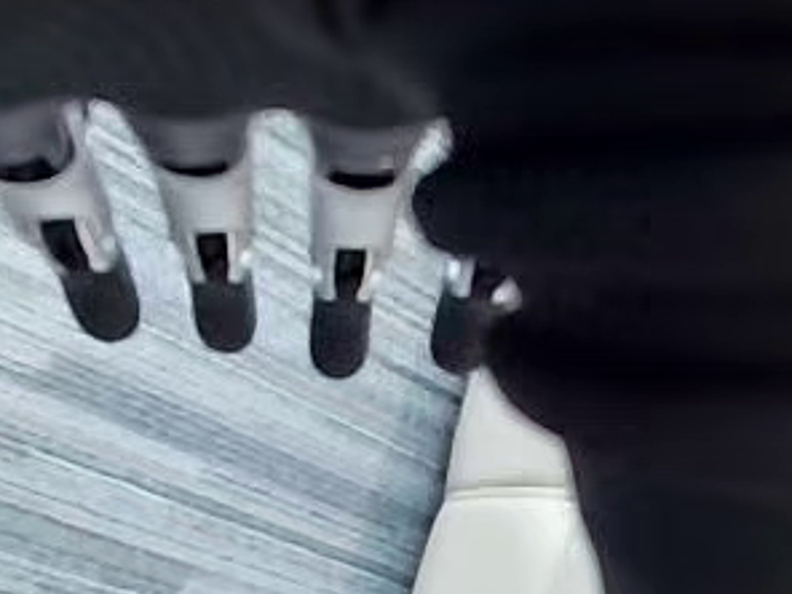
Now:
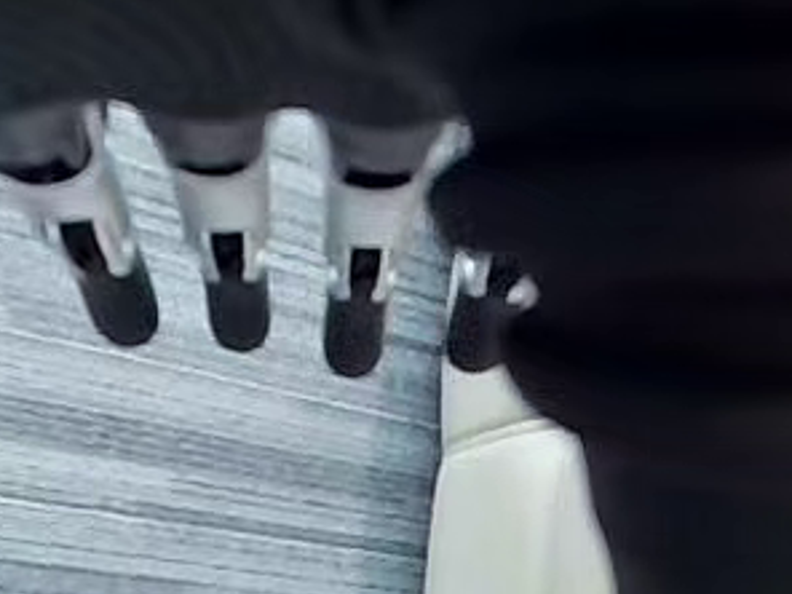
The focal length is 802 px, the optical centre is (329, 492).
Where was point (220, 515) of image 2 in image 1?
[235, 509]
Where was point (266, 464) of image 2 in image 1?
[285, 470]
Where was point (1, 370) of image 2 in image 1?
[65, 332]
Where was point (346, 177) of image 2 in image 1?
on the gripper
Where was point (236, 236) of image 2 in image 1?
on the gripper
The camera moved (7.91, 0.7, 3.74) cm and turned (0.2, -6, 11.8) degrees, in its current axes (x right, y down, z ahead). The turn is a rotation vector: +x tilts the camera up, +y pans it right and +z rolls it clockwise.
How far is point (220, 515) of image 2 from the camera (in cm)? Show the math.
In image 1: (235, 509)
Lens distortion: small
Without the rotation = (235, 509) rotated by (-0.2, 6, -11.8) degrees = (325, 522)
Parallax in x = 325 - 220 = 105 px
Pixels from centre = 325 - 329 = -4 px
Depth = (focal length * move right - pixels from centre * move ahead) / parallax = (802 * 7.91 - (-4) * 3.74) / 105 = (6343.82 - (-14.96)) / 105 = 6358.78 / 105 = 60.6 cm
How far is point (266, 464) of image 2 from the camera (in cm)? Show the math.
In image 1: (285, 470)
Lens distortion: small
Without the rotation = (285, 470) rotated by (-0.2, 6, -11.8) degrees = (365, 474)
Parallax in x = 365 - 266 = 99 px
Pixels from centre = 365 - 329 = 36 px
Depth = (focal length * move right - pixels from centre * move ahead) / parallax = (802 * 7.91 - 36 * 3.74) / 99 = (6343.82 - 134.64) / 99 = 6209.18 / 99 = 62.7 cm
